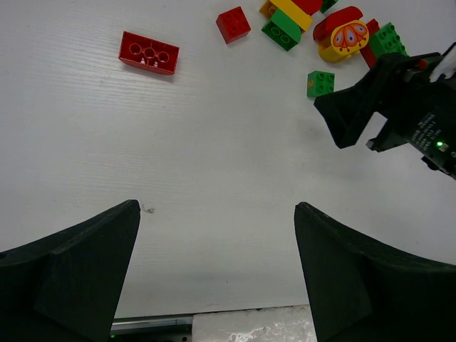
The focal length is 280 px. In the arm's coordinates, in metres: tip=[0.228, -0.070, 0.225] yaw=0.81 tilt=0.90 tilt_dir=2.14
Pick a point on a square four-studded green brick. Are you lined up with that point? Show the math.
Square four-studded green brick: at (281, 28)
Where the gripper would land if lowered vertically: (173, 185)
Gap right in the picture ≈ 0.127 m
Gap up in the picture ≈ 0.197 m
Picture right, in the arm's axes = (cos(yaw), sin(yaw)) = (cos(0.81), sin(0.81)) = (0.689, 0.724)
Picture up, in the arm's axes = (-sin(yaw), cos(yaw)) = (-0.724, 0.689)
Move = gap right × picture right + gap up × picture up = 0.127 × (0.689, 0.724) + 0.197 × (-0.724, 0.689) = (-0.055, 0.228) m
Target = tip + move = (0.228, -0.070) + (-0.055, 0.228) = (0.173, 0.158) m
Distance to move = √((-0.055)² + 0.228²) = 0.235 m
Lined up (within 0.02 m)? 0.235 ≥ 0.02, so no
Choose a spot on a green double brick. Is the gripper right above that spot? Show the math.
Green double brick: at (385, 42)
Where the gripper would land if lowered vertically: (173, 185)
Gap right in the picture ≈ 0.281 m
Gap up in the picture ≈ 0.197 m
Picture right, in the arm's axes = (cos(yaw), sin(yaw)) = (cos(0.81), sin(0.81)) = (0.689, 0.724)
Picture up, in the arm's axes = (-sin(yaw), cos(yaw)) = (-0.724, 0.689)
Move = gap right × picture right + gap up × picture up = 0.281 × (0.689, 0.724) + 0.197 × (-0.724, 0.689) = (0.051, 0.339) m
Target = tip + move = (0.228, -0.070) + (0.051, 0.339) = (0.279, 0.269) m
Distance to move = √(0.051² + 0.339²) = 0.343 m
Lined up (within 0.02 m)? 0.343 ≥ 0.02, so no
